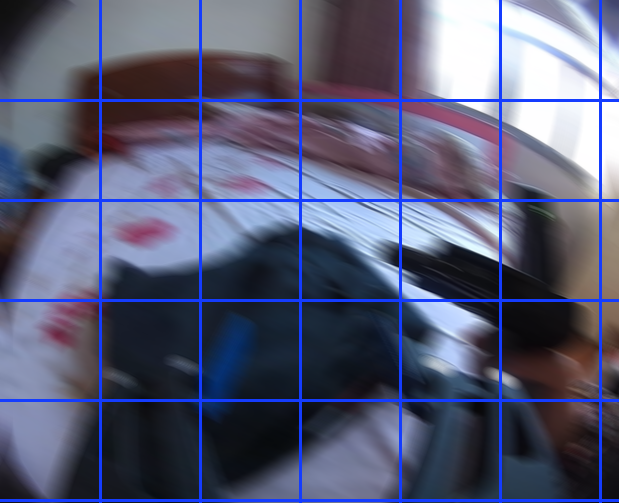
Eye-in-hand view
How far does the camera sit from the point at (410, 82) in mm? approx. 1504 millimeters
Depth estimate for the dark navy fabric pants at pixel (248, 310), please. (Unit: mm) approx. 218 millimeters
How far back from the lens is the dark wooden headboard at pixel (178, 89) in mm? approx. 1212 millimeters
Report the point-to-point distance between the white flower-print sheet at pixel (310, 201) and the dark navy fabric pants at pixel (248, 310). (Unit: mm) approx. 374 millimeters
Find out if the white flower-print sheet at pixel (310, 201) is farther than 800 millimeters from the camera no
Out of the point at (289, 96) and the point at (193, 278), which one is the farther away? the point at (289, 96)
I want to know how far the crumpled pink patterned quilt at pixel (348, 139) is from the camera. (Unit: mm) approx. 784 millimeters
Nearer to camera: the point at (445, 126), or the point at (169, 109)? the point at (445, 126)
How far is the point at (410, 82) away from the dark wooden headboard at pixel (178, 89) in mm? approx. 1894 millimeters
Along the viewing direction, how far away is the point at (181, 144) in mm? approx. 882 millimeters
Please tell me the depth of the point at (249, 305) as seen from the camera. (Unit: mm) approx. 224 millimeters
